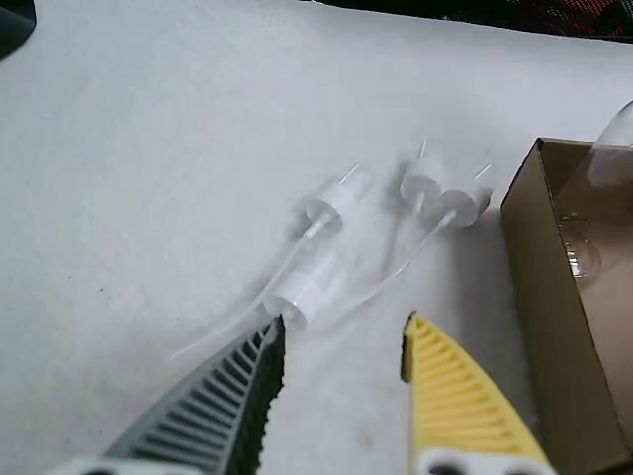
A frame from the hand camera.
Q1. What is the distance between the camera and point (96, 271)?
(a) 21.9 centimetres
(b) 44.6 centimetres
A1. a

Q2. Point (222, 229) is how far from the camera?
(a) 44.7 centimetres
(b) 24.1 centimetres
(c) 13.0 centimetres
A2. b

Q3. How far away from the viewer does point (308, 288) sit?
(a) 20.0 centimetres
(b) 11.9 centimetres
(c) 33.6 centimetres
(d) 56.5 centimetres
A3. a

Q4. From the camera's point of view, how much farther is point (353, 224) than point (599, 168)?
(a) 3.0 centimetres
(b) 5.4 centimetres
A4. b

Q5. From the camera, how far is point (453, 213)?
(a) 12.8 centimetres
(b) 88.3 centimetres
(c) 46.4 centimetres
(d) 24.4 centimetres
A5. d

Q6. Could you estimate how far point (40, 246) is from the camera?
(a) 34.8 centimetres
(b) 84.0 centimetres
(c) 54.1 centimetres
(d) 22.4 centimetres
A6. d

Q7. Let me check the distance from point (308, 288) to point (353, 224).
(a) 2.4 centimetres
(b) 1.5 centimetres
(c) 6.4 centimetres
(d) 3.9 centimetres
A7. c

